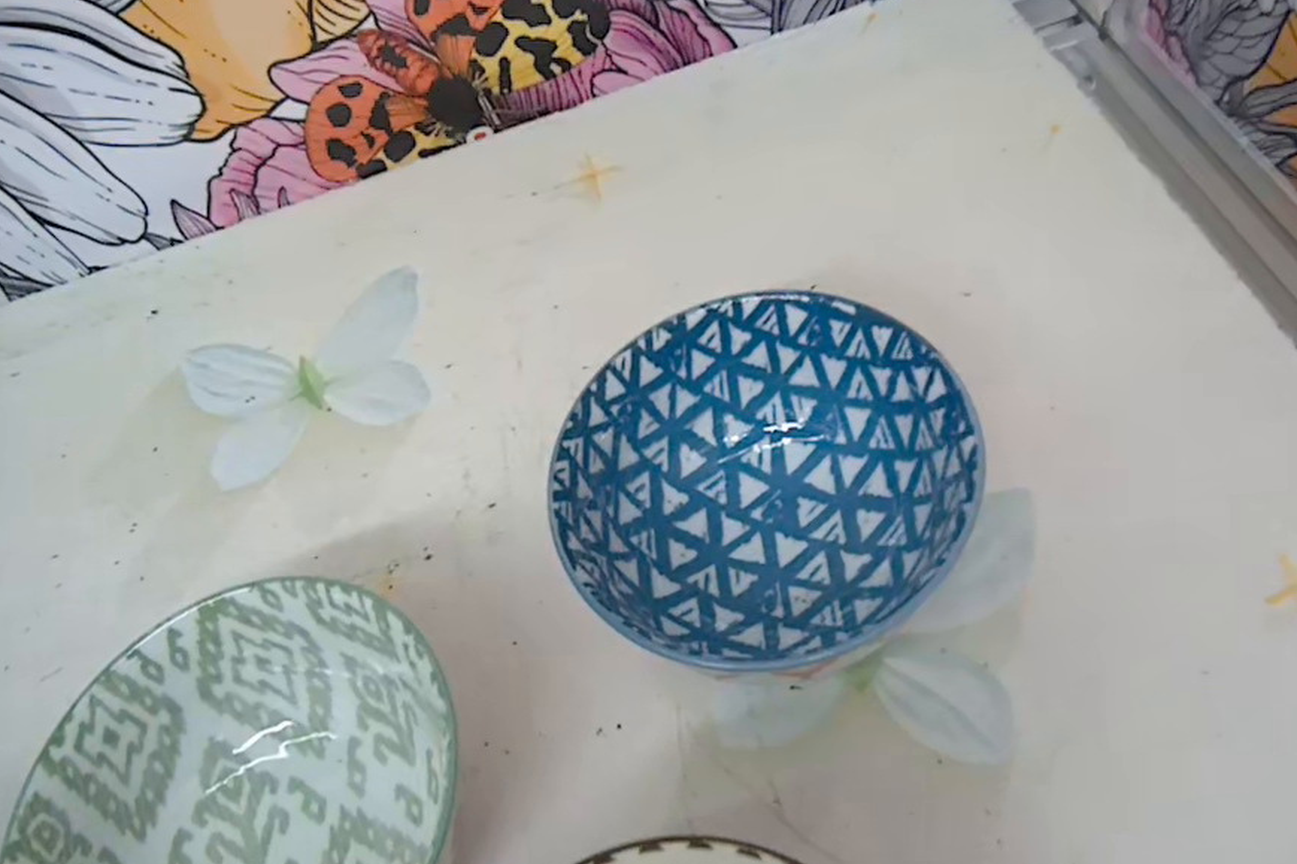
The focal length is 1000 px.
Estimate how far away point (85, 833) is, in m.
0.270
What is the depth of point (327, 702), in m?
0.304
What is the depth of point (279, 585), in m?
0.286
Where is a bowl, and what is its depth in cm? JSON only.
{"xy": [764, 460], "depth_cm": 32.1}
